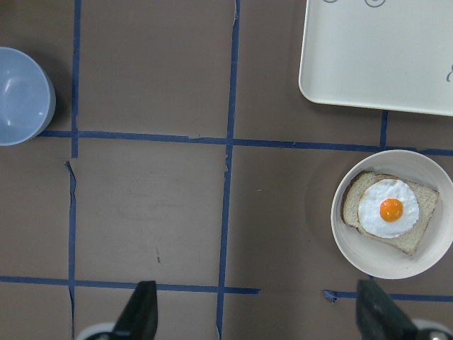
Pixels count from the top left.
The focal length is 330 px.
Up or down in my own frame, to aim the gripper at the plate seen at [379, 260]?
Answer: Down.
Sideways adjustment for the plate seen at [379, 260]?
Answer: Right 0.228 metres.
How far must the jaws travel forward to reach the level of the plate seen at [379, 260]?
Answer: Around 0.349 metres.
